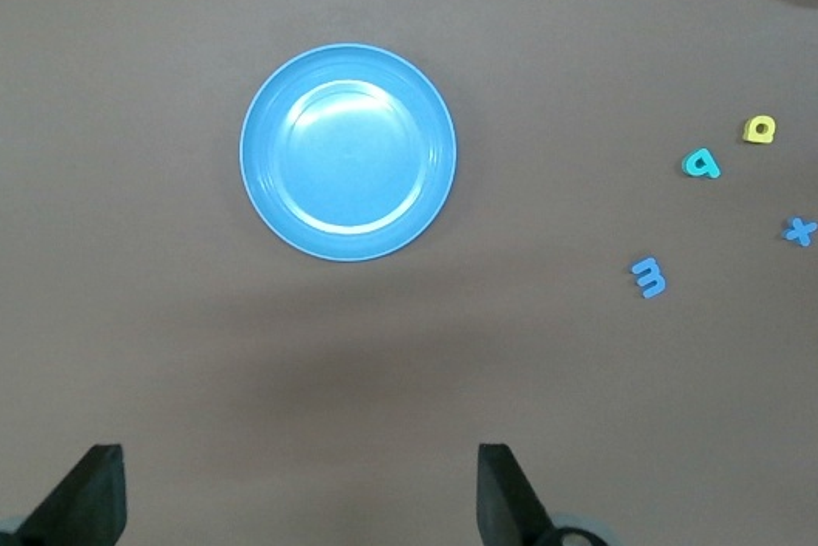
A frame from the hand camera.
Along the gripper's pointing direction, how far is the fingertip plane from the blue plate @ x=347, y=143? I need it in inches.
About 16.2 in along the axis.
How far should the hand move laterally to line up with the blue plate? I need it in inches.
0.6 in to the right, roughly.
